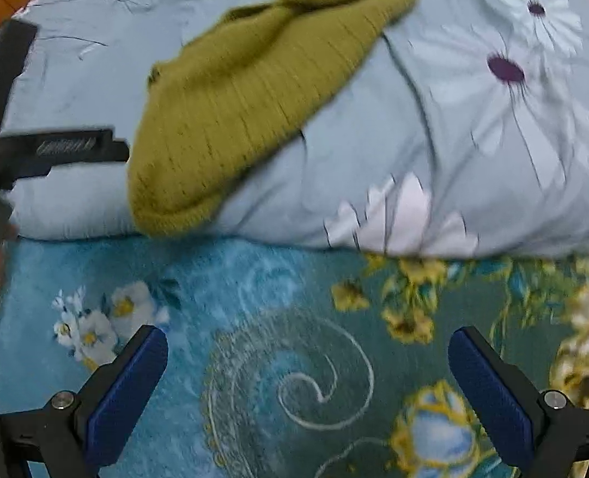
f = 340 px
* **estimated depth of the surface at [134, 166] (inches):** 11.4
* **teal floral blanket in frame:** True
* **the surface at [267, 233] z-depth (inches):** 11.8
